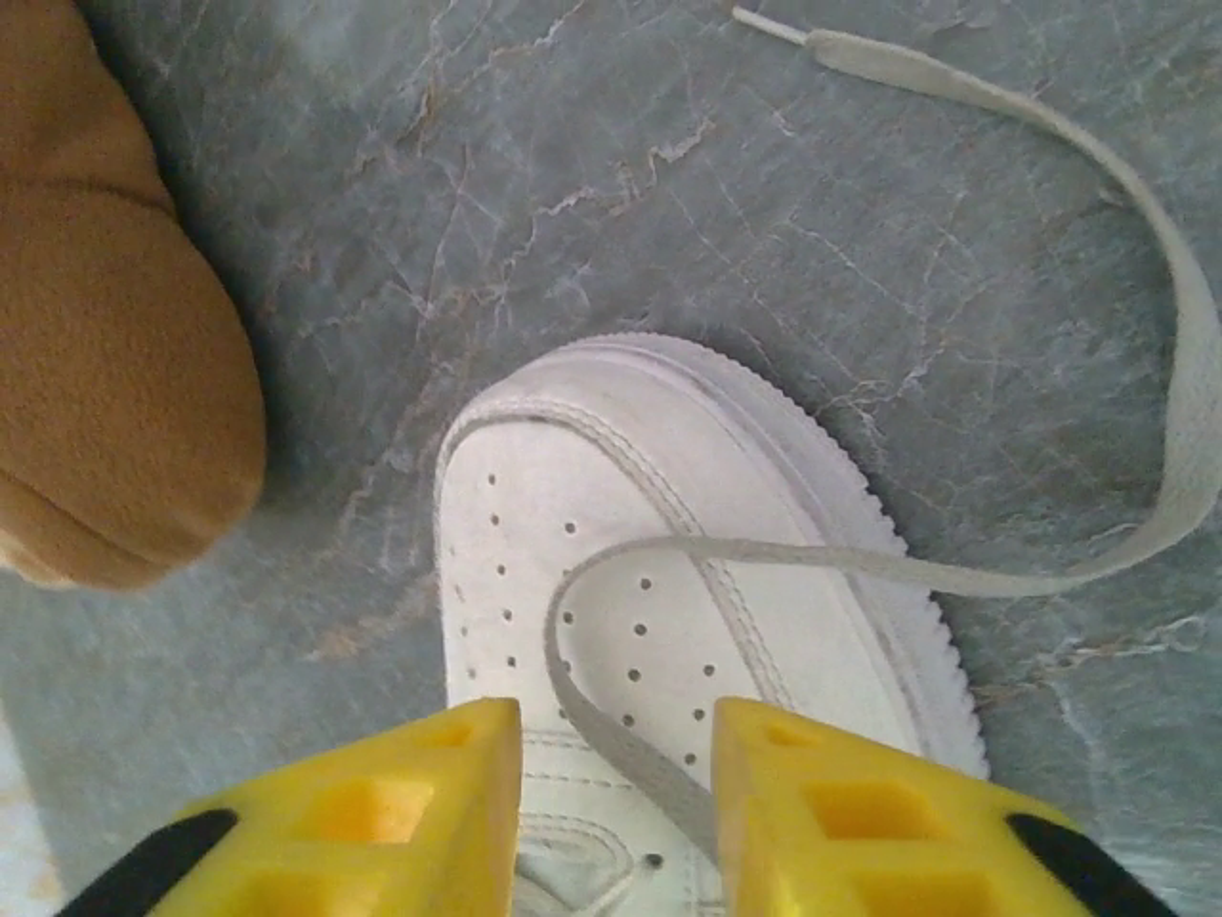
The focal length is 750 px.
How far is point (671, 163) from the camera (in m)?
0.162
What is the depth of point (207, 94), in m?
0.242
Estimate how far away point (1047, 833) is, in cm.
6.2
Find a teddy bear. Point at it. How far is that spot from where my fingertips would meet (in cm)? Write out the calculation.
Where the fingertips would meet: at (621, 733), depth ~ 9.3 cm
Teddy bear: at (105, 344), depth ~ 19.7 cm
Ahead = object depth - fingertip depth = 19.7 - 9.3 = 10.4 cm
Right of the fingertips ~ -13.7 cm
Down from the fingertips ~ -6.4 cm
Distance = sqrt(ahead**2 + right**2 + down**2) = sqrt(10.4**2 + (-13.7)**2 + (-6.4)**2) = 18.4 cm
